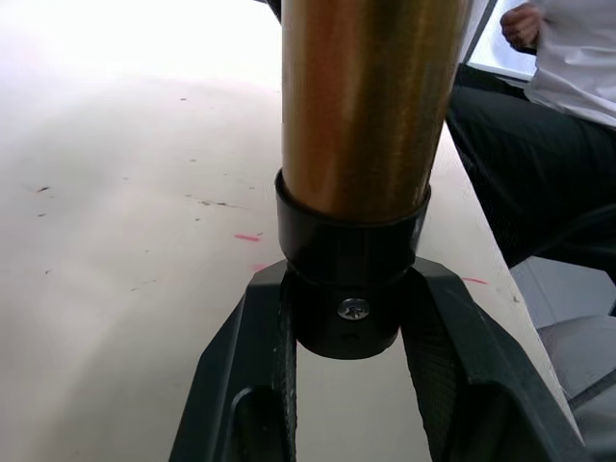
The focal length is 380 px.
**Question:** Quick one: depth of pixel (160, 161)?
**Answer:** The depth is 199 millimetres.

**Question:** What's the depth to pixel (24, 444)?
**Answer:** Maybe 96 millimetres.

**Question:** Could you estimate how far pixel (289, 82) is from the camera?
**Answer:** Estimated at 61 millimetres.

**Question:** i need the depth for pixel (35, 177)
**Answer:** Depth: 172 millimetres.

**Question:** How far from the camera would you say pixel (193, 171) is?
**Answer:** Looks like 197 millimetres.

